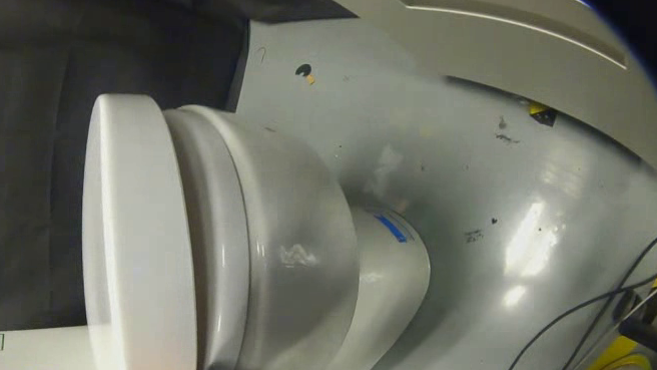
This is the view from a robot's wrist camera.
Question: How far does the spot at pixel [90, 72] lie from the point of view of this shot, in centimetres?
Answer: approximately 74.3 cm

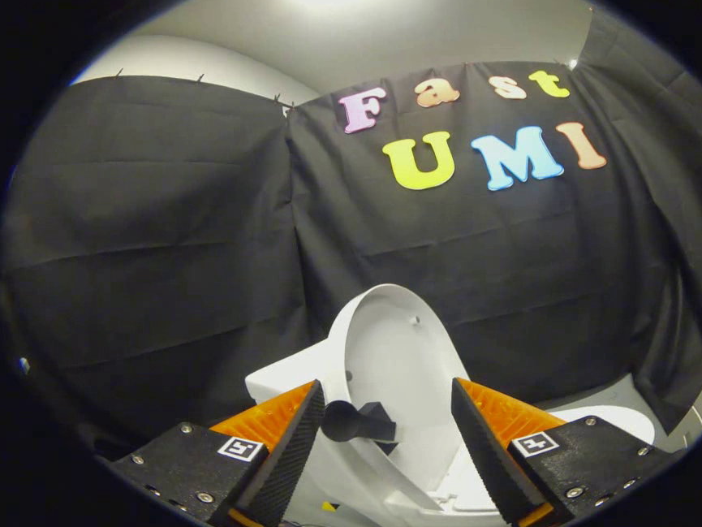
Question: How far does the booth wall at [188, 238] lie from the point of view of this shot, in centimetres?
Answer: approximately 84.5 cm

